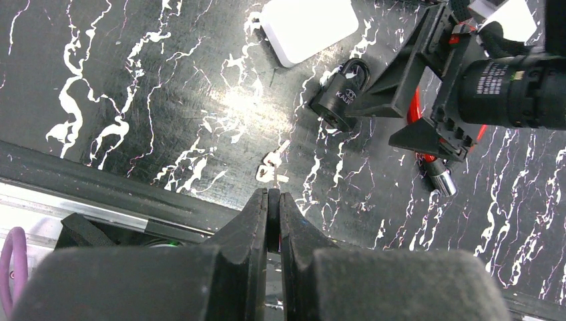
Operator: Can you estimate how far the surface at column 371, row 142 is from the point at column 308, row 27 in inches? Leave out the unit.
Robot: 6.6
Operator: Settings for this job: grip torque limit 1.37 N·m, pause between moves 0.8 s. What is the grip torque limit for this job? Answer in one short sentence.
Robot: The grip torque limit is 1.37 N·m.
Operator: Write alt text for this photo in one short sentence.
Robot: A black robot gripper reaches in from the right over a dark, white-veined surface with a few items on it.
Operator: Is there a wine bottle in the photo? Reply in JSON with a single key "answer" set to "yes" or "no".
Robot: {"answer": "no"}
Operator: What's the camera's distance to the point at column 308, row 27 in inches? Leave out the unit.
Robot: 12.6
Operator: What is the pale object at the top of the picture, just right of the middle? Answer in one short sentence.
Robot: It is a white, box-like object with rounded corners.
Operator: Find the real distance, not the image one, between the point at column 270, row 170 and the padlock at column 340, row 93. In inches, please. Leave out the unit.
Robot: 4.7
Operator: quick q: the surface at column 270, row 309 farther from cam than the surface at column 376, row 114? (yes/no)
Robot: Yes.
